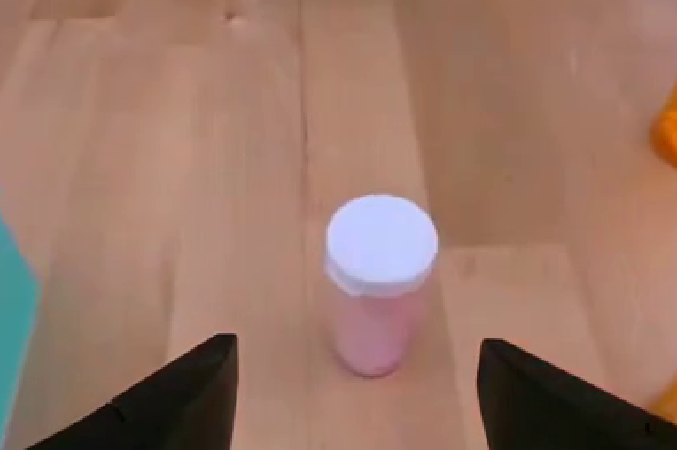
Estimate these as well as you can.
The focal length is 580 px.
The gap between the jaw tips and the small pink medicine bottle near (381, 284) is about 3.2 centimetres.
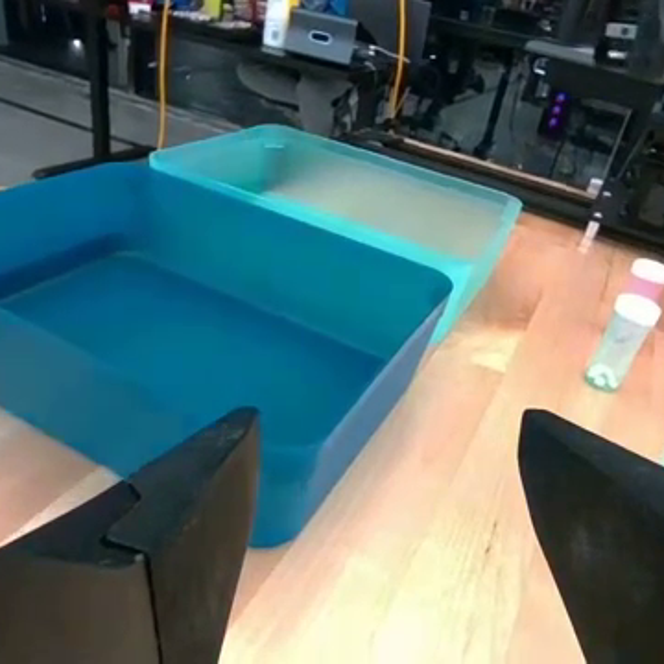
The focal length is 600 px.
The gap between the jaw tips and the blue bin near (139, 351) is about 27.4 centimetres.
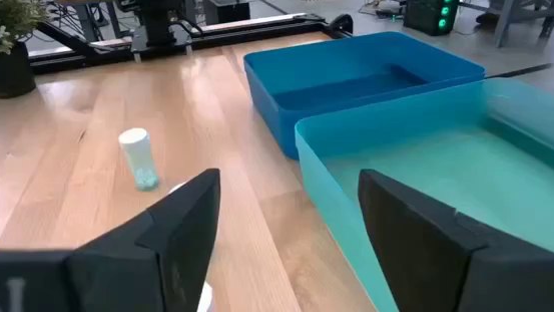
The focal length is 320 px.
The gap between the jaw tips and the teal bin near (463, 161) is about 30.5 centimetres.
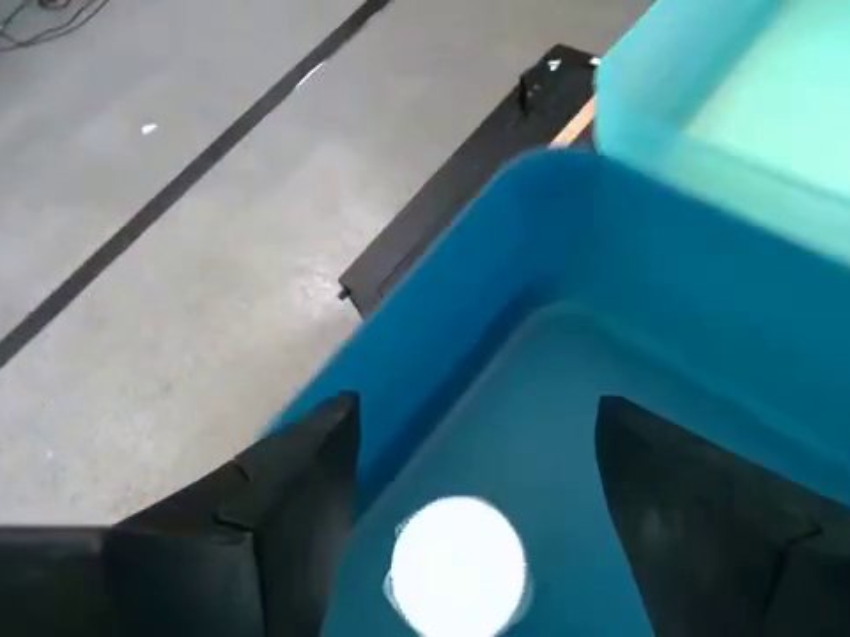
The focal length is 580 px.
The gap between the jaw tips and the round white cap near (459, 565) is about 2.7 centimetres.
